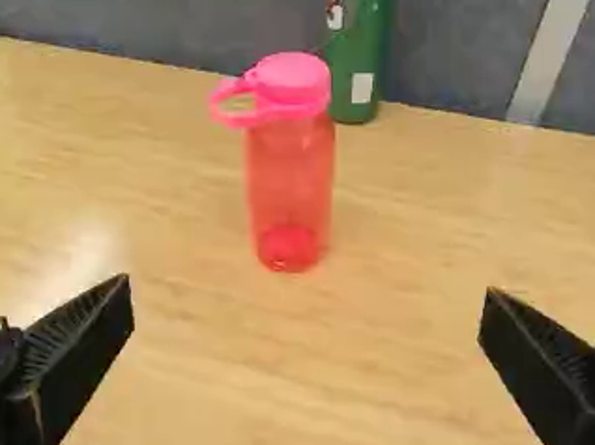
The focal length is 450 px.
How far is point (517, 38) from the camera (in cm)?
54.1
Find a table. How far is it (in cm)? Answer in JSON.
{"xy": [476, 230], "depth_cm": 42.5}
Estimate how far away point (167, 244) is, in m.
0.398
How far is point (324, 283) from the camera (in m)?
0.373
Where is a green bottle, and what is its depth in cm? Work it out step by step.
Location: (367, 34)
Endpoints: (326, 13), (391, 23)
Size in pixels = √((391 − 326)² + (23 − 13)²) = 66 px
Actual size ≈ 7.1 cm
Distance from the camera = focal length × actual size / size in pixels = 450 × 7.1 / 66 = 48.4 cm
